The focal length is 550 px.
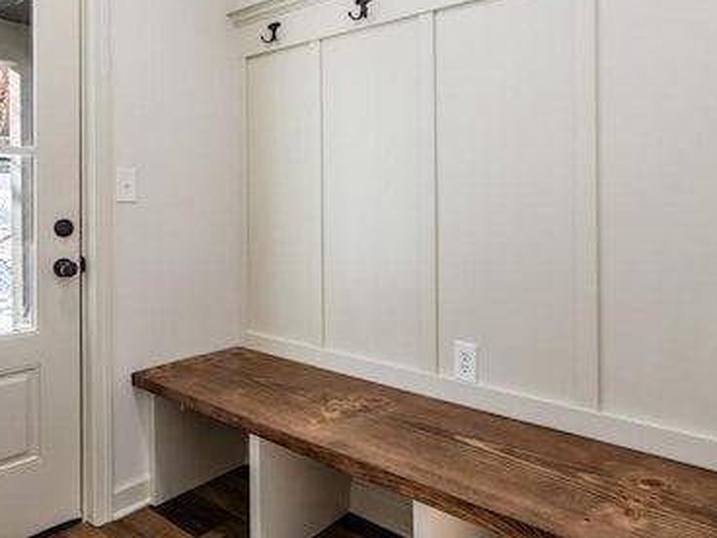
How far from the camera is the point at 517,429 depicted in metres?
1.58

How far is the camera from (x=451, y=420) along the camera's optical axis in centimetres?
165

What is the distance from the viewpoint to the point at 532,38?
4.97 feet

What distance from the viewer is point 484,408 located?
172 cm

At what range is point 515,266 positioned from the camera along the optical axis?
1631mm

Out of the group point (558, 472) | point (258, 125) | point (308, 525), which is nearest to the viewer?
point (558, 472)

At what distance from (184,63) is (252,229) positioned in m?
0.72

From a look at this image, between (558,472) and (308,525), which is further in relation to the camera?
(308,525)

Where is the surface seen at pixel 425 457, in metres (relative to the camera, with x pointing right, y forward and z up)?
(0.17, 1.42, -0.47)

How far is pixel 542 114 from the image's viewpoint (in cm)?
153

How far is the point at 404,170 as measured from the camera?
1.84m

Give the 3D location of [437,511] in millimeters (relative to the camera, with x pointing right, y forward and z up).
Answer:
(189, 1377, -581)

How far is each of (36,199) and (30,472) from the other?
900mm

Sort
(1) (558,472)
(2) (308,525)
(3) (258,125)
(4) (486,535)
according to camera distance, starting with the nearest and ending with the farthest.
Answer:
1. (1) (558,472)
2. (4) (486,535)
3. (2) (308,525)
4. (3) (258,125)

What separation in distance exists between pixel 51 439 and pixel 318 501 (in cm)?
93

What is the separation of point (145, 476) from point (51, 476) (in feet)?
1.09

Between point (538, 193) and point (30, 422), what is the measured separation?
1.78 m

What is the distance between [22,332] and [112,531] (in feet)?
2.48

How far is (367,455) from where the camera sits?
1.43 m

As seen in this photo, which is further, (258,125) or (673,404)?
(258,125)

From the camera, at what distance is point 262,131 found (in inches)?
88.8

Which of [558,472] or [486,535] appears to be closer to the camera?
[558,472]

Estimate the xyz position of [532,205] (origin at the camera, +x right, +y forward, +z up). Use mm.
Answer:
(502, 1574, 188)
